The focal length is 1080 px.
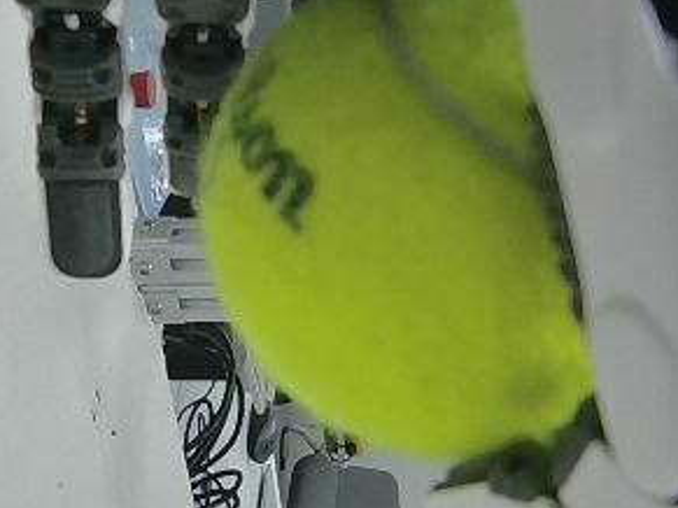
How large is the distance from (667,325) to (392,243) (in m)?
0.029

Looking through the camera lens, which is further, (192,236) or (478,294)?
(192,236)

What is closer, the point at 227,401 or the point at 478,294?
the point at 478,294

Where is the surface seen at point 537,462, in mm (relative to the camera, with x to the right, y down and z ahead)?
(19, 21, 110)

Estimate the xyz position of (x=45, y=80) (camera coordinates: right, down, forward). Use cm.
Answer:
(-4.9, -2.9, 17.5)

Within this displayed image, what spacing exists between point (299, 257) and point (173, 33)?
0.086 meters

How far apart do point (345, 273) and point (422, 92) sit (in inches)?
0.75

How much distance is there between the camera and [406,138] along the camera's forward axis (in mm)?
103

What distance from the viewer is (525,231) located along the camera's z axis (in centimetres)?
10.2

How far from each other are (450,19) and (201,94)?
94mm

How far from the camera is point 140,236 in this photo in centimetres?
64.8

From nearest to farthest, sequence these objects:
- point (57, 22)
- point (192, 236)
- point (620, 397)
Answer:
point (620, 397) → point (57, 22) → point (192, 236)

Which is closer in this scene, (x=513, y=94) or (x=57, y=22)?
(x=513, y=94)

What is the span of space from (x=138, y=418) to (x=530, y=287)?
0.590 meters

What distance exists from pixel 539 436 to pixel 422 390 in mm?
12

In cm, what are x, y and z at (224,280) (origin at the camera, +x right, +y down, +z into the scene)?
(-1.2, 0.3, 11.7)

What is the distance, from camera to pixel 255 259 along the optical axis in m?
0.112

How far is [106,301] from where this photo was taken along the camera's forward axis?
0.603m

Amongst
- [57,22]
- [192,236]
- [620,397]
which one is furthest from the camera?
[192,236]

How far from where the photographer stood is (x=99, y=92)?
18.0 cm

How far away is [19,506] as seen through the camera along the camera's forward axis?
473mm

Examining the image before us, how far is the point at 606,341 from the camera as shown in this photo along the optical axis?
89mm

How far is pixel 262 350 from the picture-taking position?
11.9 centimetres
